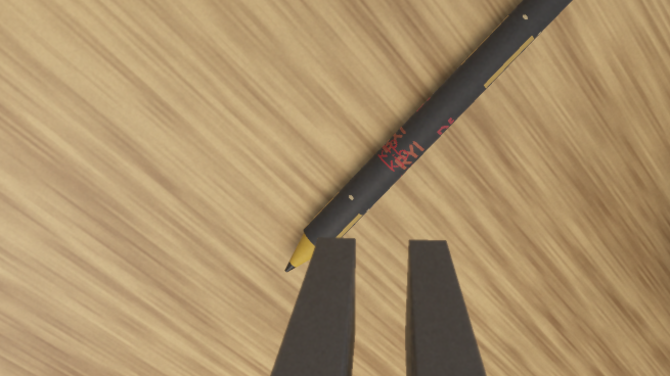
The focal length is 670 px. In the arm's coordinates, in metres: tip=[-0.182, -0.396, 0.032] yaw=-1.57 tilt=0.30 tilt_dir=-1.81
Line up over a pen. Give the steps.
Pen: pixel (459, 90)
Spot straight below the gripper: (262, 27)
Offset right in the image ≈ 0.057 m
Offset up in the image ≈ -0.020 m
Image right, in the arm's axes = (cos(yaw), sin(yaw)) = (cos(-1.57), sin(-1.57)) = (0.001, -1.000)
Image up, in the arm's axes = (-sin(yaw), cos(yaw)) = (1.000, 0.001)
Move = offset right × image right + offset up × image up = 0.057 × (0.001, -1.000) + (-0.020) × (1.000, 0.001) = (-0.020, -0.057) m
New position = tip + move = (-0.182, -0.396) + (-0.020, -0.057) = (-0.202, -0.453) m
Length of the move = √((-0.020)² + (-0.057)²) = 0.060 m
Lined up already (within 0.02 m)? 0.060 ≥ 0.02, so no
